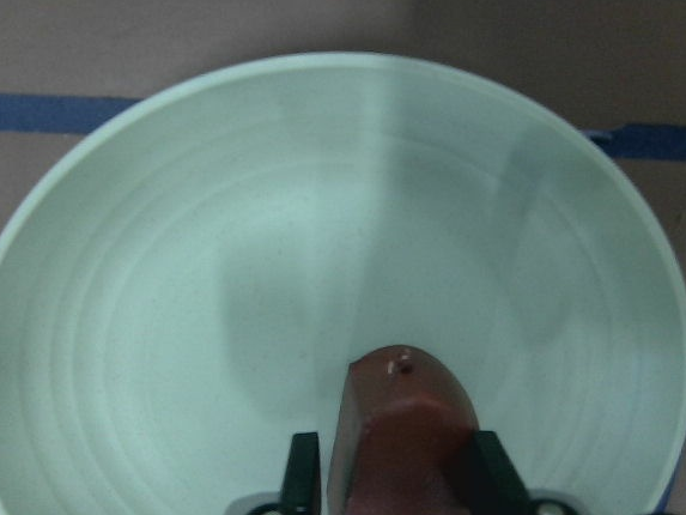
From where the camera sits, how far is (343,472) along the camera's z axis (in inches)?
5.83

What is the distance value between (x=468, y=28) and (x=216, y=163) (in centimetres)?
7.4

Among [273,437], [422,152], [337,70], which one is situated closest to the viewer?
[337,70]

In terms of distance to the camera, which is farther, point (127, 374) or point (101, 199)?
point (127, 374)

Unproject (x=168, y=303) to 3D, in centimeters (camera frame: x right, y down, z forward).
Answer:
(-5.0, 1.3, 15.9)

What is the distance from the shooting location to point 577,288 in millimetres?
156

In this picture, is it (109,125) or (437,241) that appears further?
(437,241)

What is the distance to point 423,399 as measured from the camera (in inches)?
5.20

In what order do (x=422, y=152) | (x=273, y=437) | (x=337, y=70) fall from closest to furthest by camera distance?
(x=337, y=70) → (x=422, y=152) → (x=273, y=437)

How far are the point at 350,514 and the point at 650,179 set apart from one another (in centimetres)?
12.4

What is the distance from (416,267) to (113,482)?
11.3 centimetres

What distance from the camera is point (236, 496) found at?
0.18m

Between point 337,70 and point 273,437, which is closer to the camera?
point 337,70

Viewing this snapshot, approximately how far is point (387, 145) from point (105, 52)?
0.251 feet

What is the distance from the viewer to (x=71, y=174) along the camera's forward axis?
12.7cm

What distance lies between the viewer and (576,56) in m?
0.15

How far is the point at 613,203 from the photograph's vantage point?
136 mm

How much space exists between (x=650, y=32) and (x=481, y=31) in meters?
0.04

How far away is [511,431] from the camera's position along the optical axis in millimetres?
177

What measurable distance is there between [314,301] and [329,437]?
0.151 ft

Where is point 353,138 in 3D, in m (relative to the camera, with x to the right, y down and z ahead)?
(0.003, -0.030, 0.142)

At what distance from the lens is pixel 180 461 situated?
174 mm

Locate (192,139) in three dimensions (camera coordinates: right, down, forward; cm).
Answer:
(-3.6, -2.8, 13.4)
